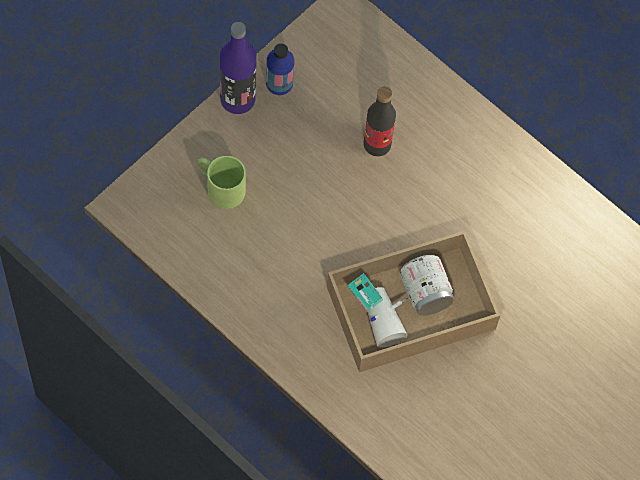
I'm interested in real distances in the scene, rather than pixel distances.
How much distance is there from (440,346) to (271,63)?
69.9cm

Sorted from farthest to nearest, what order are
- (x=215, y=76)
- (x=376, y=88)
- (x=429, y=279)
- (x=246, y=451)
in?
(x=215, y=76) > (x=246, y=451) > (x=376, y=88) > (x=429, y=279)

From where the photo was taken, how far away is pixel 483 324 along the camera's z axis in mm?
4196

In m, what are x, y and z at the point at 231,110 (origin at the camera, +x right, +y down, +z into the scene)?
(-0.190, -0.278, 4.422)

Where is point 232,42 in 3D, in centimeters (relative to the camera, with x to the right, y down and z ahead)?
(-17.8, -40.3, 420.7)

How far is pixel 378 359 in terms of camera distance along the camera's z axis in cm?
416.8

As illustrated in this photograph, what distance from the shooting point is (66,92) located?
5.285 metres

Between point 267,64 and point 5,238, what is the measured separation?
682 mm

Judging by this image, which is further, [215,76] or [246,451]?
[215,76]

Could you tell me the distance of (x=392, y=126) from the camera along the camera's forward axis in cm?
430.2

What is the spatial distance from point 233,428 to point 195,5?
3.846 feet

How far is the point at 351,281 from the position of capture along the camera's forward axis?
4.279 metres

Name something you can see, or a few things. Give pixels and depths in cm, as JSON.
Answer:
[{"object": "box", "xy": [365, 292], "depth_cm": 417.7}, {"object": "jar", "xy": [427, 285], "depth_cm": 418.7}]

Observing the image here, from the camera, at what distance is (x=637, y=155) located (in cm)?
527.5

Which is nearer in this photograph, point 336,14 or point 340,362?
point 340,362

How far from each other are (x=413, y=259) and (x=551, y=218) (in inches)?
13.44

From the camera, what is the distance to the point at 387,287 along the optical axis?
4.277m

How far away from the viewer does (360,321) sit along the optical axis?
424.3 cm
